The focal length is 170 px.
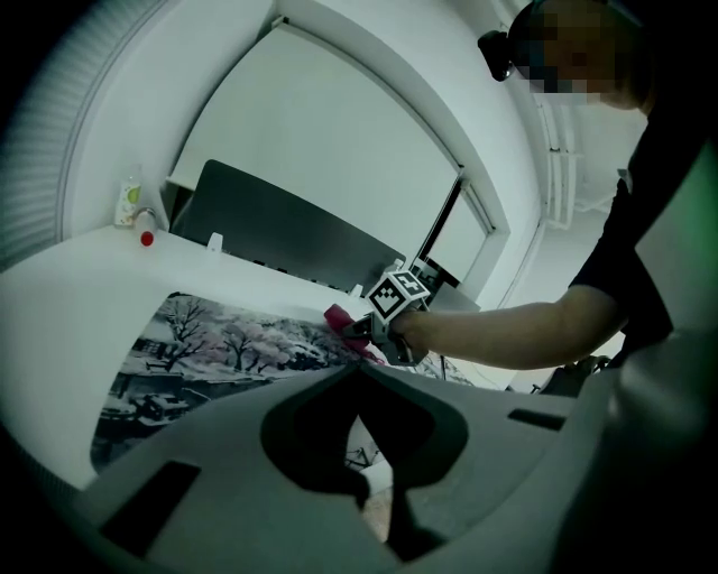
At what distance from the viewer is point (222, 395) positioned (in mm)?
144

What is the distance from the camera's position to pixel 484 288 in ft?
4.60

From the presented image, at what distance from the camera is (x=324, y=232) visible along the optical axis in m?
0.55

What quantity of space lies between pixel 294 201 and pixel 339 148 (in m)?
0.36

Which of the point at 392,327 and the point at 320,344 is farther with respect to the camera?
the point at 320,344

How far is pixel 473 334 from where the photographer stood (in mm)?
199

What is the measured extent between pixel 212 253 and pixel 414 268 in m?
1.16

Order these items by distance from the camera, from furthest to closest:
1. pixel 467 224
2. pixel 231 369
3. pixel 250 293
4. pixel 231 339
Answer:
pixel 467 224
pixel 250 293
pixel 231 339
pixel 231 369

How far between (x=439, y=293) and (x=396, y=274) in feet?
2.58

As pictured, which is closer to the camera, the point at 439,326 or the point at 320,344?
the point at 439,326

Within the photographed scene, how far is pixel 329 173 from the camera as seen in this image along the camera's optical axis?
632 mm

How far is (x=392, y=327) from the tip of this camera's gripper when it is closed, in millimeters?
181

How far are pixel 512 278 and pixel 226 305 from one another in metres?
2.81

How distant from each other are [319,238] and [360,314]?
29.6cm

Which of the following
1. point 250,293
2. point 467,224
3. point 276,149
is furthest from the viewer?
point 467,224

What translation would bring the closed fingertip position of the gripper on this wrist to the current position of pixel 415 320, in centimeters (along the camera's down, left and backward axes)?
(0.6, -8.6, -15.5)

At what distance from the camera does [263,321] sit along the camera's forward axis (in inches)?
11.84

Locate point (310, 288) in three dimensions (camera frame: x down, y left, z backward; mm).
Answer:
(17, 165, -571)

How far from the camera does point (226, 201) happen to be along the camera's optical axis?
385mm

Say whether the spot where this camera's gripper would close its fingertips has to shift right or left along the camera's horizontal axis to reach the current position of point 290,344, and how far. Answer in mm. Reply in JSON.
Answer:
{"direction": "left", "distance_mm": 131}

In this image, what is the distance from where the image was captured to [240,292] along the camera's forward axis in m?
0.34

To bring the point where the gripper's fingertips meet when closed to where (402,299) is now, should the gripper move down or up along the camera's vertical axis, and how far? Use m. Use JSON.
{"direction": "up", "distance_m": 0.028}

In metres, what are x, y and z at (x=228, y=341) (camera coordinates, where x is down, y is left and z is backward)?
(0.088, 0.199, -0.215)

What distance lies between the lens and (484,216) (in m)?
1.26

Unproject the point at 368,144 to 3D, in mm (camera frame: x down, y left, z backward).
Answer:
(-629, -47, -635)

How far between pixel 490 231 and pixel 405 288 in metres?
1.78

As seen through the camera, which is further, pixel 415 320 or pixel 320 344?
pixel 320 344
